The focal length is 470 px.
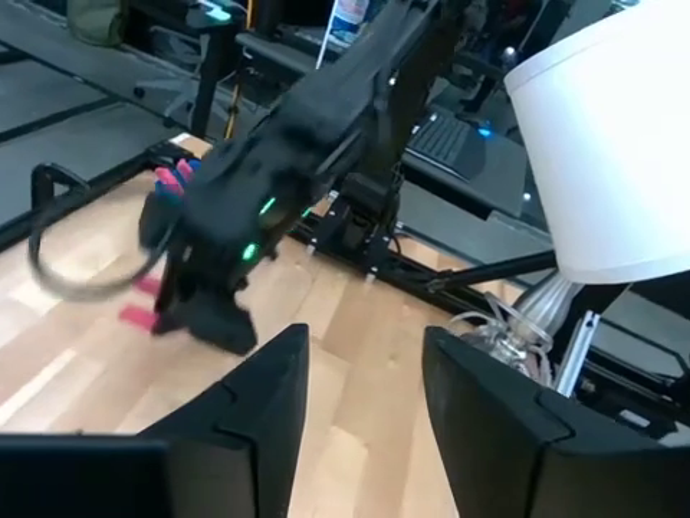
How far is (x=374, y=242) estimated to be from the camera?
78.1 centimetres

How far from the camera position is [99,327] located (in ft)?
1.615

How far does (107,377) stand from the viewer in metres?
0.450

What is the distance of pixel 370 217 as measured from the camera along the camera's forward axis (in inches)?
28.74

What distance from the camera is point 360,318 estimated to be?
677mm

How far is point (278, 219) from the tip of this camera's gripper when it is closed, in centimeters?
27.6

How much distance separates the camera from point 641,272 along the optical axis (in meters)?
0.387

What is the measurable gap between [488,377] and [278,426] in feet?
0.117

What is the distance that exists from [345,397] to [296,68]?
822mm

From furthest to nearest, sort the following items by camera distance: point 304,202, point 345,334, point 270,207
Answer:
1. point 345,334
2. point 304,202
3. point 270,207

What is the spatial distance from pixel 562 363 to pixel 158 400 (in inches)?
22.43

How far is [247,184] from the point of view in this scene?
338mm

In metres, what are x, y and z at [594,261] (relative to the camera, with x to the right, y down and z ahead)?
(0.220, 0.002, 0.423)

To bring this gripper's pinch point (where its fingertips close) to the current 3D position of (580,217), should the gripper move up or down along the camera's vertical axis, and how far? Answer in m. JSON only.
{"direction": "up", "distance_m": 0.057}

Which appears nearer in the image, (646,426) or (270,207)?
(270,207)

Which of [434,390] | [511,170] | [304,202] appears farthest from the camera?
[511,170]

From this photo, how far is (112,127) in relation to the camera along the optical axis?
8.521 feet

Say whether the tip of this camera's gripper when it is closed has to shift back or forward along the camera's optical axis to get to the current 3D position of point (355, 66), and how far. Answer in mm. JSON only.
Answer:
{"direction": "forward", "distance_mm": 305}

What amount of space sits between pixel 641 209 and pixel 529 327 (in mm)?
227

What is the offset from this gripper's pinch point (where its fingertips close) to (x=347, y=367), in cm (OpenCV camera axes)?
(-0.2, 11.7, 47.8)

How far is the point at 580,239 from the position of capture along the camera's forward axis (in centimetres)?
43.5

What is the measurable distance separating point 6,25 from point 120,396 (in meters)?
3.846

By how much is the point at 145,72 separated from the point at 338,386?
350.1 cm

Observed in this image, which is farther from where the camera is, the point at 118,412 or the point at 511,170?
the point at 511,170

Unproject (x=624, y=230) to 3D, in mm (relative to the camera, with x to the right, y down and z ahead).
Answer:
(231, -23, 396)

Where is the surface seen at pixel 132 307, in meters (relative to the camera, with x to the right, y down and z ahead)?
(-0.249, 0.057, 0.531)

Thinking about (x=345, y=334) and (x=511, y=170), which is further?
(x=511, y=170)
